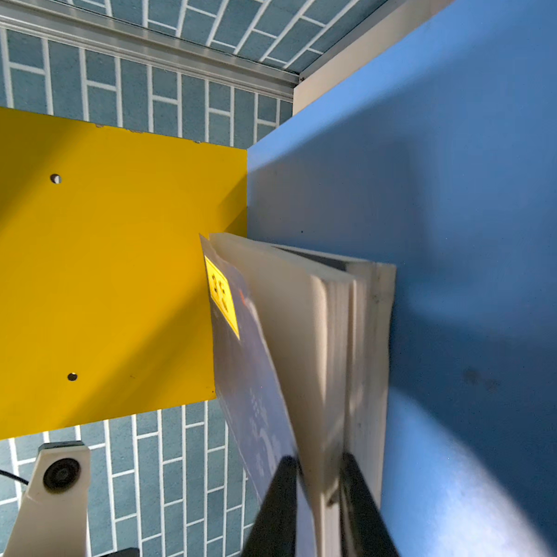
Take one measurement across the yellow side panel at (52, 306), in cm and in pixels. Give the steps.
Actual span ≈ 19.8 cm
Edge pixels: (52, 117), (52, 429)
Apparent span = 429 - 117 = 312 px
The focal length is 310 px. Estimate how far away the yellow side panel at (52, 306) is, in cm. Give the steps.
Depth = focal length * actual span / apparent span = 310 * 19.8 / 312 = 19.7 cm
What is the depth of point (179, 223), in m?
0.242
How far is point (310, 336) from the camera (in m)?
0.091
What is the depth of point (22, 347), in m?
0.210
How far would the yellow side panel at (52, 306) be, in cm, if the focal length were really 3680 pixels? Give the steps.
Depth = focal length * actual span / apparent span = 3680 * 19.8 / 312 = 233.5 cm
